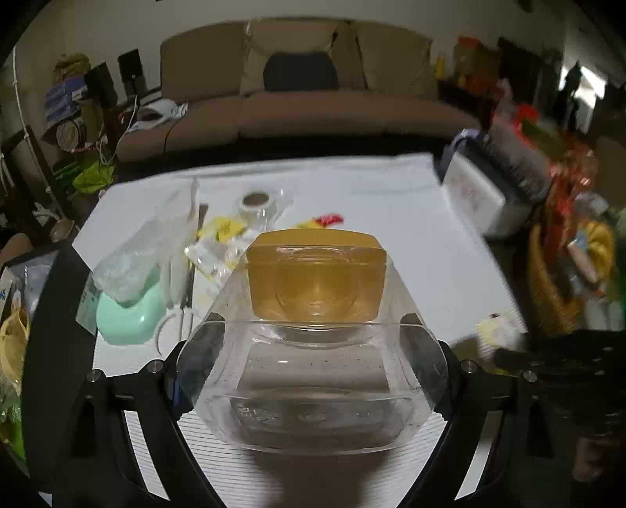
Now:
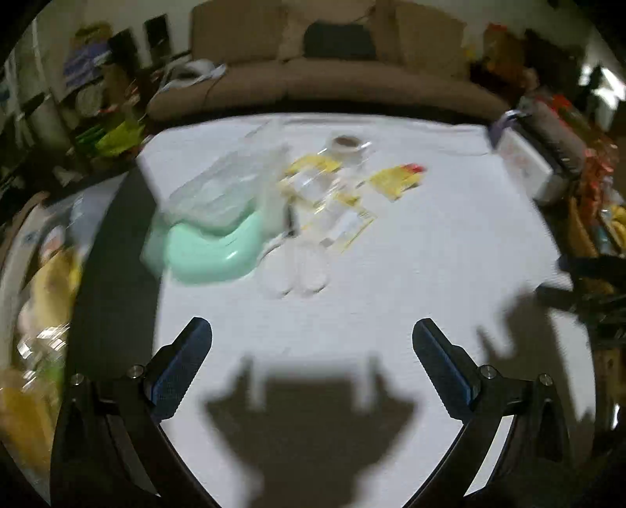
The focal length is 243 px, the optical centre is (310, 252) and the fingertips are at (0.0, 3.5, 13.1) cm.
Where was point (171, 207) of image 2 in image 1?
[94, 278]
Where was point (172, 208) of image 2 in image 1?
[95, 279]
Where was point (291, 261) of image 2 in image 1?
[180, 332]
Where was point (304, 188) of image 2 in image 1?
[200, 258]
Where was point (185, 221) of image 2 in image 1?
[104, 291]
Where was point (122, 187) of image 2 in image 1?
[58, 259]
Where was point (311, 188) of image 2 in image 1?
[206, 258]
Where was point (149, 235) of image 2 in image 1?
[83, 297]
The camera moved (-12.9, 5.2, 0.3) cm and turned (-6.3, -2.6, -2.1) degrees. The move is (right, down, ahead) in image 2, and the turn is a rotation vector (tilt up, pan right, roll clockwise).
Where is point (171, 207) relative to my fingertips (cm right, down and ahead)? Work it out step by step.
In image 1: (94, 278)
Lens distortion: too large to triangulate
Depth by eye ≈ 25.4 cm
Right of the camera ≈ -16.7 cm
Down from the camera ≈ -5.4 cm
Offset = (right, down, depth) - fingertips = (-16.7, -5.4, 25.4) - (0.0, 3.5, 13.1) = (-16.7, -8.9, 12.3) cm
Is that point where the fingertips would close? no
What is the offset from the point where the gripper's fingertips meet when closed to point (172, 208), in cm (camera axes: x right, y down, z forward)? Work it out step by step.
In image 1: (95, 279)
Lens distortion: too large to triangulate
Depth by eye ≈ 25.3 cm
Right of the camera ≈ -16.5 cm
Down from the camera ≈ -5.2 cm
Offset = (right, down, depth) - fingertips = (-16.5, -5.2, 25.3) - (0.0, 3.5, 13.1) = (-16.5, -8.7, 12.2) cm
Is that point where the fingertips would close? no
